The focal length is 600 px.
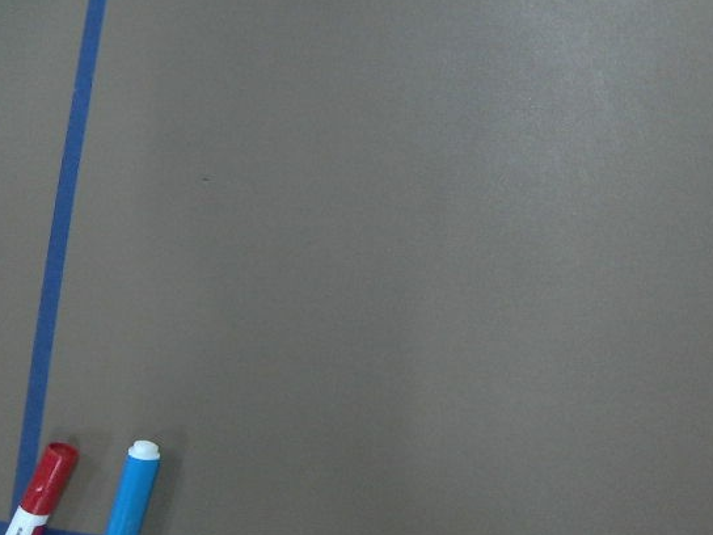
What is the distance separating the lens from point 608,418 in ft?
0.931

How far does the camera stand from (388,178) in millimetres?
305

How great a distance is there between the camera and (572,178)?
0.297 meters

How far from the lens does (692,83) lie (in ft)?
0.971

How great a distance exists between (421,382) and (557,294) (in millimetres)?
78

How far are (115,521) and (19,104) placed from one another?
0.734ft

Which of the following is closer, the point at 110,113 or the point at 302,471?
the point at 302,471

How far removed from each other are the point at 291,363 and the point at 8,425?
0.149m

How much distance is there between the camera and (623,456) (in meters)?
0.281

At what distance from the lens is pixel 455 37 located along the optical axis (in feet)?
1.016

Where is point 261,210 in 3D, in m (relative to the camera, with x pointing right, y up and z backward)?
(-0.049, 0.029, -0.310)

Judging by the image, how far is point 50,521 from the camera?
0.304 m

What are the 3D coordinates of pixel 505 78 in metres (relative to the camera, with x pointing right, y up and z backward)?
(0.076, 0.097, -0.305)

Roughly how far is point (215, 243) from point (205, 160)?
44mm

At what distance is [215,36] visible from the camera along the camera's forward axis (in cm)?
32.2

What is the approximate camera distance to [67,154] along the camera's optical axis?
1.059ft

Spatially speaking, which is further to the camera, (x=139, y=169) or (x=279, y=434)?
(x=139, y=169)

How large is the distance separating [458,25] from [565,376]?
0.185m

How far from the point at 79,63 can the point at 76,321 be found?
140 mm

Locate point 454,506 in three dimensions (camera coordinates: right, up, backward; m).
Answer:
(0.046, -0.113, -0.286)
